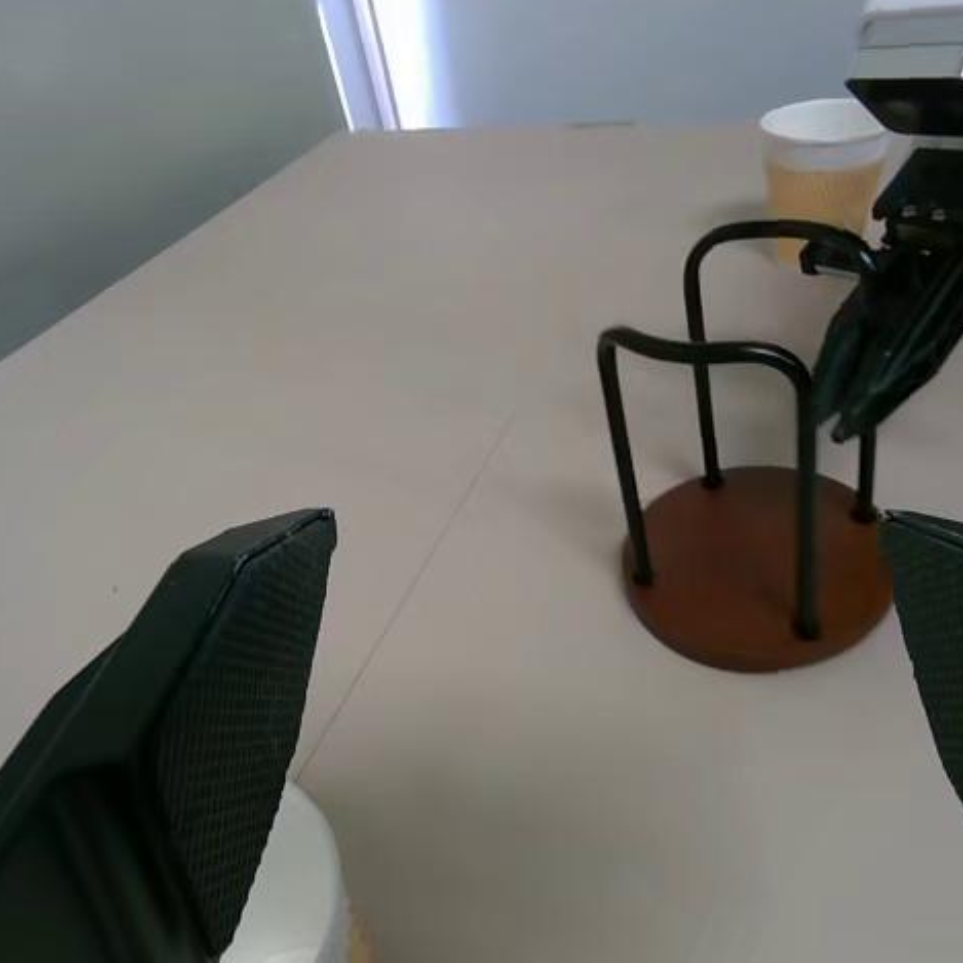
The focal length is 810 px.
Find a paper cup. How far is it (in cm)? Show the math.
Pixel: (824, 146)
Endpoints: (764, 148), (880, 171)
Span in the image = sqrt((880 - 764)^2 + (171 - 148)^2) = 118 px
Real span ≈ 6.5 cm
Depth = focal length * real span / span in the image = 810 * 6.5 / 118 = 44.6 cm
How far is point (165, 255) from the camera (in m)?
0.732
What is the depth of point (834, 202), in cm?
45.7
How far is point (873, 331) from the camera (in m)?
0.274
